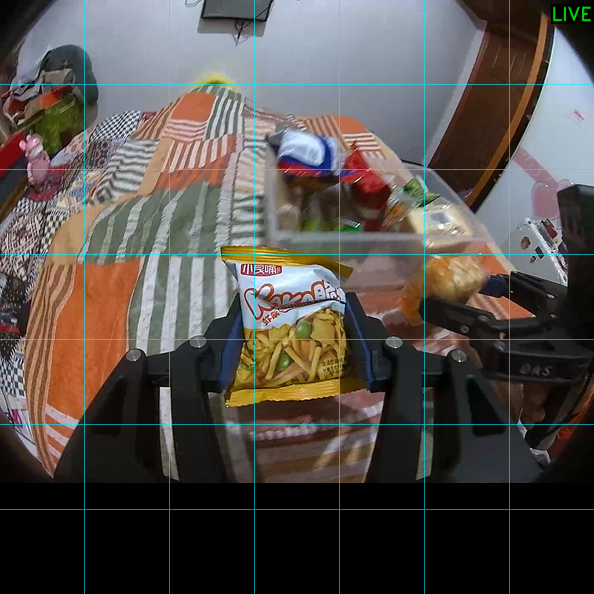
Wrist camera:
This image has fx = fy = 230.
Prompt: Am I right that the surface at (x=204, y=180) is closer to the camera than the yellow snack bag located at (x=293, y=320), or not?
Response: No

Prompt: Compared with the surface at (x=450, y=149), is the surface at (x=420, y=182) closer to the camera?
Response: Yes

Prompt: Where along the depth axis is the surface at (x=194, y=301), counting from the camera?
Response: 19 centimetres

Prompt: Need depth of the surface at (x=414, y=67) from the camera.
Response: 129 centimetres

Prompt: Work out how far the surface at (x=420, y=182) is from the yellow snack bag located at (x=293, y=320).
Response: 27 centimetres

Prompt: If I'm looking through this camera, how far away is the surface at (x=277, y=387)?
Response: 8 centimetres

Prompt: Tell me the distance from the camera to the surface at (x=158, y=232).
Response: 22 centimetres

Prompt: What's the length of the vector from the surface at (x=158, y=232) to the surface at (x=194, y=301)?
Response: 9 centimetres

